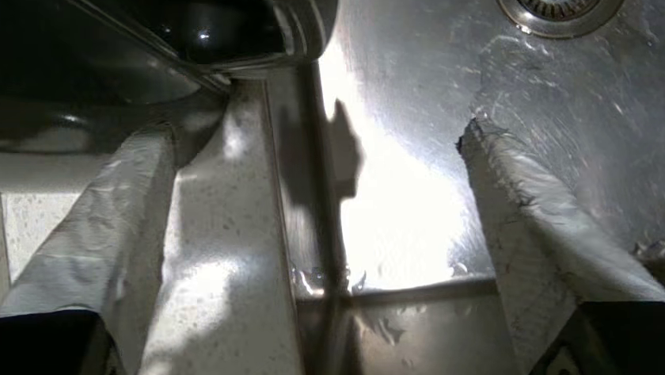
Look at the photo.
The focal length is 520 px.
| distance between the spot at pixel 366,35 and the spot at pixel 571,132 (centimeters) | 21 |
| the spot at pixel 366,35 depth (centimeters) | 50 |
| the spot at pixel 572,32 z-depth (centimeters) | 49 |
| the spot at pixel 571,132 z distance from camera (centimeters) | 49 |
